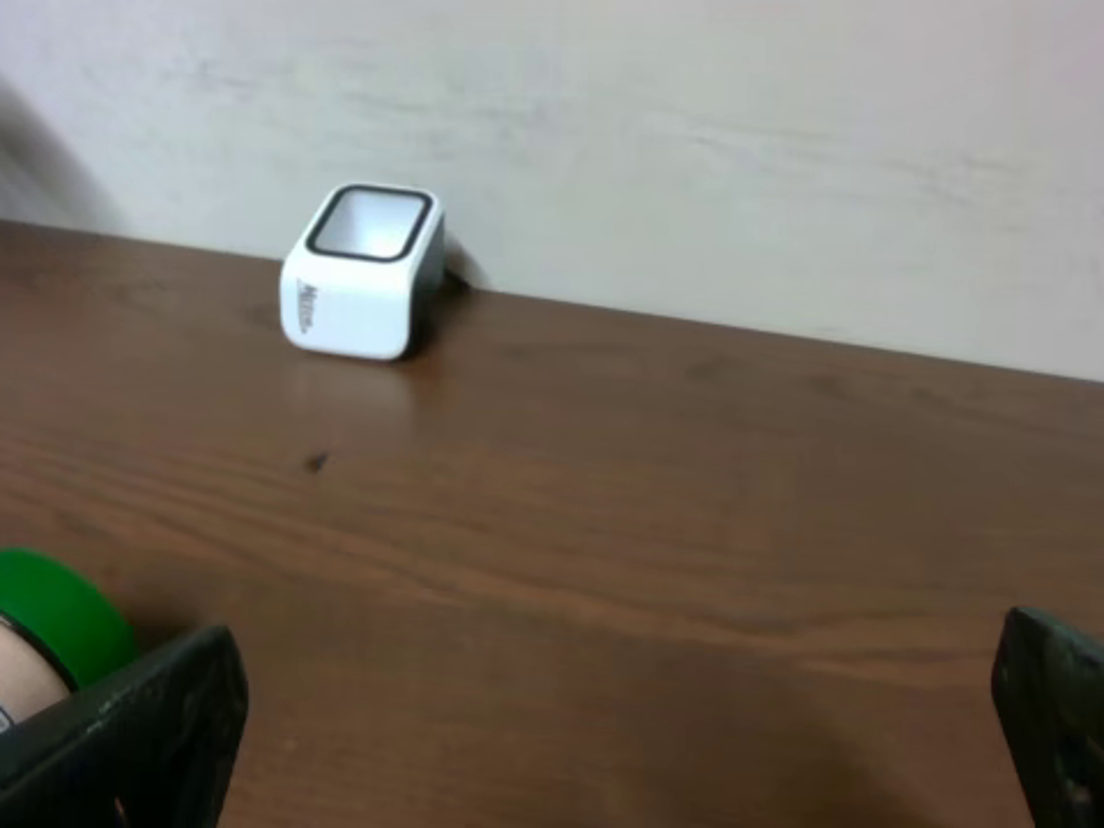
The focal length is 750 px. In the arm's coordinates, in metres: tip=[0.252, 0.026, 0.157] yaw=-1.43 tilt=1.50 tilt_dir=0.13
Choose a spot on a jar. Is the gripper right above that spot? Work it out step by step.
Jar: pixel (10, 635)
Going straight down, the gripper lands: below the image
Gap right in the image ~ -0.166 m
Gap up in the image ~ 0.088 m
Image right, in the arm's axes = (cos(yaw), sin(yaw)) = (cos(-1.43), sin(-1.43)) = (0.140, -0.990)
Image up, in the arm's axes = (-sin(yaw), cos(yaw)) = (0.990, 0.140)
Move = gap right * image right + gap up * image up = -0.166 * (0.140, -0.990) + 0.088 * (0.990, 0.140) = (0.064, 0.177) m
Goal = tip + move = (0.252, 0.026) + (0.064, 0.177) = (0.316, 0.203) m
Distance to move = sqrt(0.064**2 + 0.177**2) = 0.188 m
Lined up (within 0.02 m)? 0.188 >= 0.02, so no
